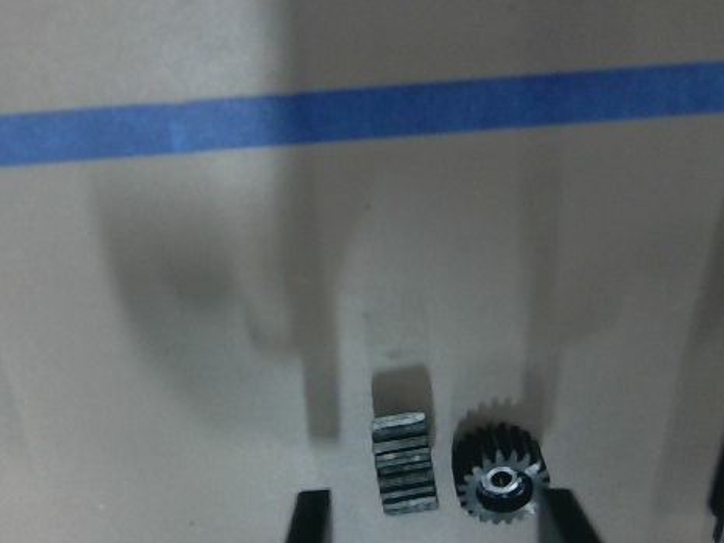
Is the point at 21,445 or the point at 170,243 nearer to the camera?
the point at 170,243

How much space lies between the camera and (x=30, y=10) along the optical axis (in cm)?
13.1

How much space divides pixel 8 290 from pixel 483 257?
0.101 metres

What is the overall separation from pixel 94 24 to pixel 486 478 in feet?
0.416

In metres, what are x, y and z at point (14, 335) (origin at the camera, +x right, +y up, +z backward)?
(-0.075, -0.014, -0.161)

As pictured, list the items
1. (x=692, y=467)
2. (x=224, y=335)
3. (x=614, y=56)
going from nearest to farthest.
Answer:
(x=614, y=56) → (x=224, y=335) → (x=692, y=467)

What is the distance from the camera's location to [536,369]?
17.0cm

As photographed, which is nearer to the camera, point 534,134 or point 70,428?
point 534,134

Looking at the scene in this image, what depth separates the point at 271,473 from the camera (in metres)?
0.181

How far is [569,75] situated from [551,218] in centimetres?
3.0

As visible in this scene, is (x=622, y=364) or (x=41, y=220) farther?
(x=622, y=364)

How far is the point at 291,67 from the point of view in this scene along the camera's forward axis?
0.452 ft

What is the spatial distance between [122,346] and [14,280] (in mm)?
26

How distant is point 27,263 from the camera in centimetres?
15.4

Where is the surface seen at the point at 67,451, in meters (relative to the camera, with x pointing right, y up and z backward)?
(-0.070, -0.043, -0.176)

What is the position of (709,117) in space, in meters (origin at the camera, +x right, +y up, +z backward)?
(0.070, 0.031, -0.144)

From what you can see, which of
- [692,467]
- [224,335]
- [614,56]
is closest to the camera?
[614,56]

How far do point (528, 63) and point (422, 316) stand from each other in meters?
0.059

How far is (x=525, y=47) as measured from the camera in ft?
0.451

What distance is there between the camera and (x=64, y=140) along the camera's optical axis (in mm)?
142

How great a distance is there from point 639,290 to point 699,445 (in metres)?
0.049

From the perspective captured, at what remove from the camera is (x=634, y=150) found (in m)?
0.146

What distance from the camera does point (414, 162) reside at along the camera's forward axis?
147 millimetres
